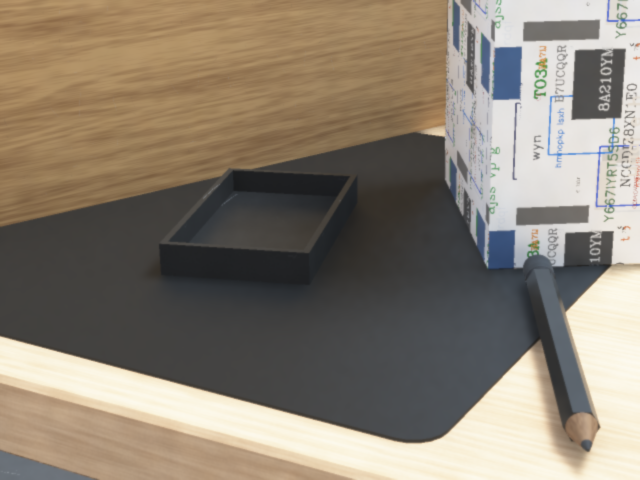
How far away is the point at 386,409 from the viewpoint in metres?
0.38

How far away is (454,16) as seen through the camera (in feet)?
1.76

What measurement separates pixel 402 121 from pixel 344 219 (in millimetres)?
134

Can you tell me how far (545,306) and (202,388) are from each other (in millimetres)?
115

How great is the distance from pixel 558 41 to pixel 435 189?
5.15 inches

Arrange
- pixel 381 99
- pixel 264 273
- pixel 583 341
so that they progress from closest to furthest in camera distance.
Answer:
pixel 583 341 → pixel 264 273 → pixel 381 99

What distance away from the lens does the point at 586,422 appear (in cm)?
35.4

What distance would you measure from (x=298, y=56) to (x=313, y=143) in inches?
1.72

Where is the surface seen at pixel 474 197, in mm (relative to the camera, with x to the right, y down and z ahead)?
(60, -16, 504)

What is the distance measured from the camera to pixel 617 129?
0.46 m

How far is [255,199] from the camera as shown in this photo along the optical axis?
0.55m

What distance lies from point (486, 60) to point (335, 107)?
0.16 metres

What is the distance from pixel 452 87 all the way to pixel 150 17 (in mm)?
131

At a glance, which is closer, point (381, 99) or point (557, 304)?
point (557, 304)

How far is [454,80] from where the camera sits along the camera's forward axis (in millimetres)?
543

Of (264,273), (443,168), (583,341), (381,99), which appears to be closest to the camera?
(583,341)

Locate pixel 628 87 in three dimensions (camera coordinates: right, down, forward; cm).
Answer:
(10.9, -5.4, 45.9)

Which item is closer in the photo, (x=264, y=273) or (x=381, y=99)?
(x=264, y=273)

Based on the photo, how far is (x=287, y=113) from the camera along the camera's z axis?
0.60 meters

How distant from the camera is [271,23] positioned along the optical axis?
58.6 centimetres

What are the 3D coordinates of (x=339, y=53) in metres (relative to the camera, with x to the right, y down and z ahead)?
(0.009, -0.088, 0.613)

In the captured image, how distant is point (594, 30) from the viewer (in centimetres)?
45.1
